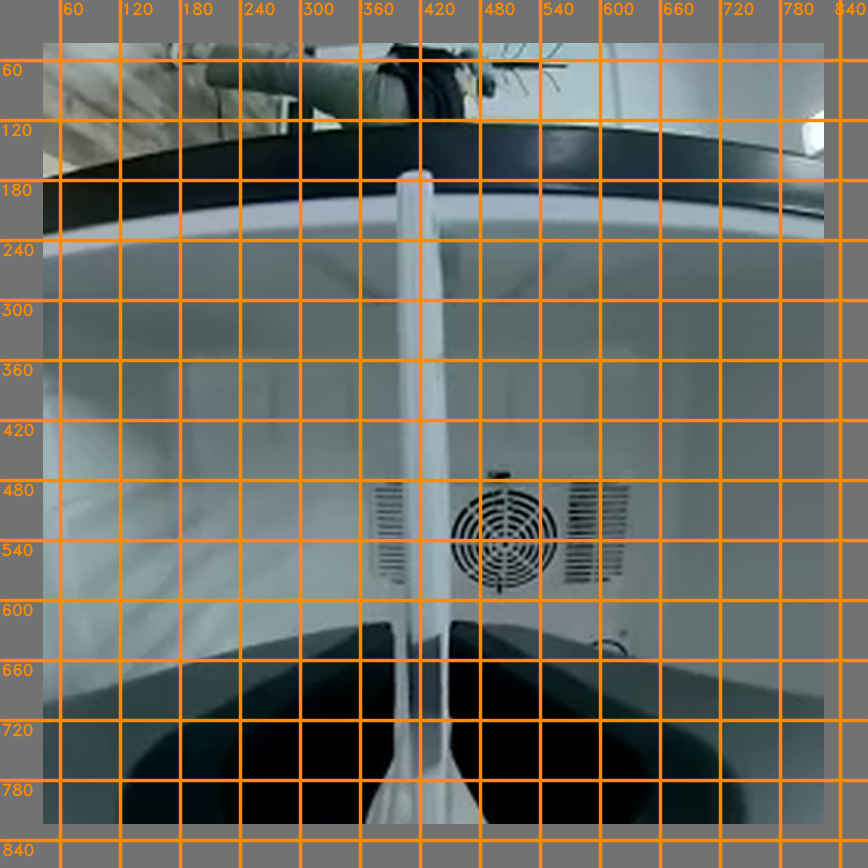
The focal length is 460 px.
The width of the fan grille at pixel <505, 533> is 0.08 metres.
